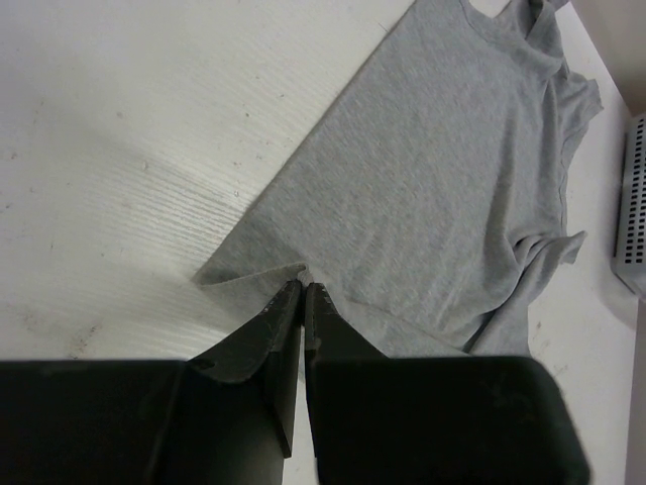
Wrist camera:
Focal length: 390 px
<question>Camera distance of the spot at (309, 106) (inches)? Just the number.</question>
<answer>9.7</answer>
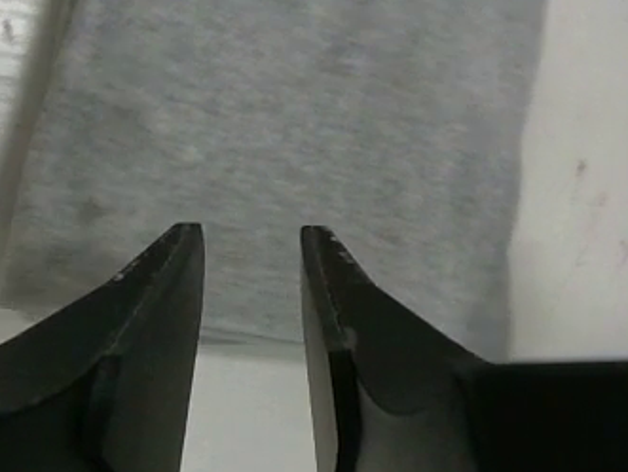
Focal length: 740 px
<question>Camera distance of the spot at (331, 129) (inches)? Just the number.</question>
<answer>8.7</answer>
